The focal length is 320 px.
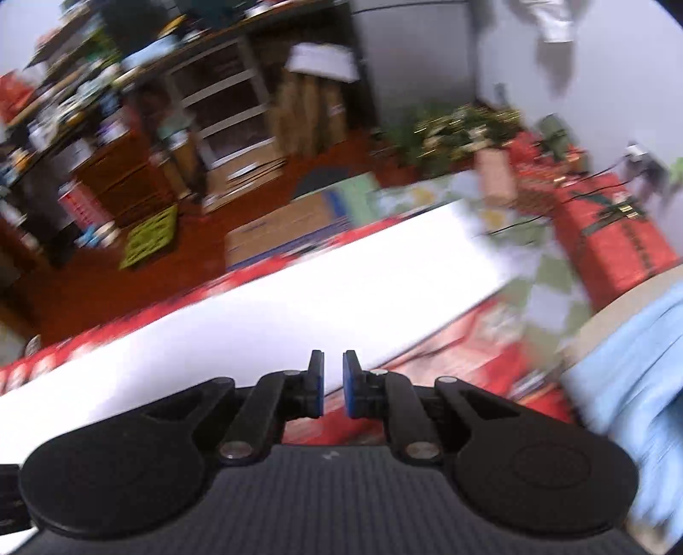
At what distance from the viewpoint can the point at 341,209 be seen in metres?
1.083

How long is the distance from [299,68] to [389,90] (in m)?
0.393

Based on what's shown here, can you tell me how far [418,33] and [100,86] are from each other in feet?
4.728

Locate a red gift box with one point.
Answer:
(611, 243)

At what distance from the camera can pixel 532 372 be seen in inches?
7.77

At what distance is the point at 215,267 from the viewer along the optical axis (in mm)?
1106

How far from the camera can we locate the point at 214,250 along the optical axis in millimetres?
1165

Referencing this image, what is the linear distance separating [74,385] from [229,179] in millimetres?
1287

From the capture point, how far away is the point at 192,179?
136.9 centimetres

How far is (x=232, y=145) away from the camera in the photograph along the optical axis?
1.587 metres

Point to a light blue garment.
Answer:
(632,384)

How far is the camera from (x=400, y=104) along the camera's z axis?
1.228m

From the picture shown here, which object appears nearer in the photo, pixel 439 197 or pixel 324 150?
pixel 439 197

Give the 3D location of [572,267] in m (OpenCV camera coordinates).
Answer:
(0.702, -0.046, 0.735)

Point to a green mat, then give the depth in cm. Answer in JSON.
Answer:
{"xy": [150, 239], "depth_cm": 125.6}

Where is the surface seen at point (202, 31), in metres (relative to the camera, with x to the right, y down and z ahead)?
(-0.534, -1.025, 0.900)

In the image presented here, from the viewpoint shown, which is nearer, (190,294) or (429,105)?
(190,294)

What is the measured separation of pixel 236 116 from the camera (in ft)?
4.775

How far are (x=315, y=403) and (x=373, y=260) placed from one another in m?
0.213
